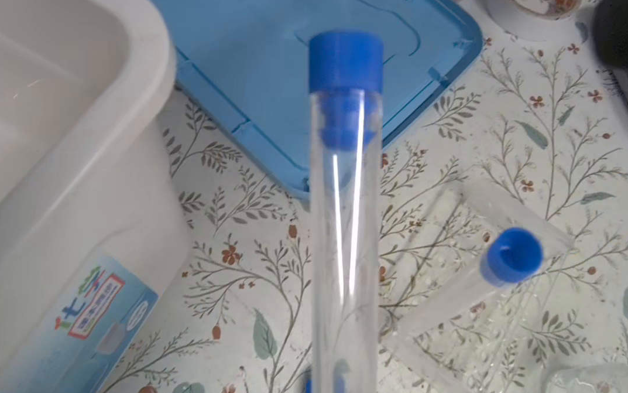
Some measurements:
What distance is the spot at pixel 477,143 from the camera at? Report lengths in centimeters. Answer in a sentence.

Looking through the camera, the spot at pixel 477,143 is about 33.8 cm away.

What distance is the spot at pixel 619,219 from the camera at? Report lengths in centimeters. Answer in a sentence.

From where the picture was taken, the spot at pixel 619,219 is about 31.4 cm away.

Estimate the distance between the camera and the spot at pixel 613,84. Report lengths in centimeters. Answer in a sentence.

From the lens, the spot at pixel 613,84 is about 37.4 cm away.

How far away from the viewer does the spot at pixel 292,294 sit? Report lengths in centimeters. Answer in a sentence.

Along the camera's viewing axis, the spot at pixel 292,294 is 27.7 cm out.

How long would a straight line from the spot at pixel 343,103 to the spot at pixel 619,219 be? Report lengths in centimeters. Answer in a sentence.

The real-world distance between the spot at pixel 343,103 and the spot at pixel 619,219 is approximately 34.8 cm.

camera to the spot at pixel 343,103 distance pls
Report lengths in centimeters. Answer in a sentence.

The picture puts the spot at pixel 343,103 at a depth of 7.7 cm.

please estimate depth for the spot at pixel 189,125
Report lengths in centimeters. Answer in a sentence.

From the viewpoint of this photo, the spot at pixel 189,125 is 32.9 cm away.

